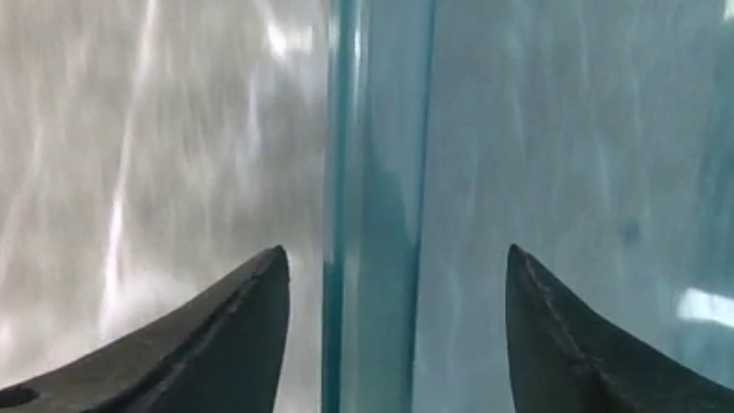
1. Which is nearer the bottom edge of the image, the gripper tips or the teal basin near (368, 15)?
The gripper tips
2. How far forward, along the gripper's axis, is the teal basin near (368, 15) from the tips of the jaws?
About 0.068 m
